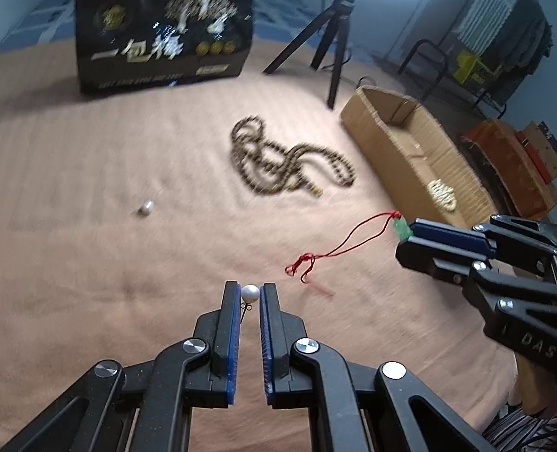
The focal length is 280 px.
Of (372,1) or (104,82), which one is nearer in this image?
(104,82)

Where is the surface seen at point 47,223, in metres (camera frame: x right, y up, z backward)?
(-0.194, 0.001, -0.180)

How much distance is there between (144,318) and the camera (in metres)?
0.181

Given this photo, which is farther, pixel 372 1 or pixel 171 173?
pixel 372 1

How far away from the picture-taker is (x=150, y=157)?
0.253 meters

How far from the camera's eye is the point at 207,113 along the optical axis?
0.314 m

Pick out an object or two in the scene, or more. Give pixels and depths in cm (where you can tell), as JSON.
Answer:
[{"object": "open cardboard box", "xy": [397, 132]}, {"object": "tan bedspread", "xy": [63, 251], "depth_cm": 17.6}]

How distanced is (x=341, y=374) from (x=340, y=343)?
17.2 centimetres

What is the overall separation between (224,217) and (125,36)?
239 mm

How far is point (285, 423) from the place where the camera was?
17.7 cm

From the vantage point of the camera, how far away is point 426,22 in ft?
5.217

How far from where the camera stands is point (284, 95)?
1.291ft

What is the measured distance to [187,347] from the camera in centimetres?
7.5

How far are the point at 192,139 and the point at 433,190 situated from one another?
35.2 centimetres

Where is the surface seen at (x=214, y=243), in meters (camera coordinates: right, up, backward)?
(-0.053, -0.015, -0.233)

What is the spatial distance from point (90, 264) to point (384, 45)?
7.786 ft

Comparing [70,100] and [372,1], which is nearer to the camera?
[70,100]

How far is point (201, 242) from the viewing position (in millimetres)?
229
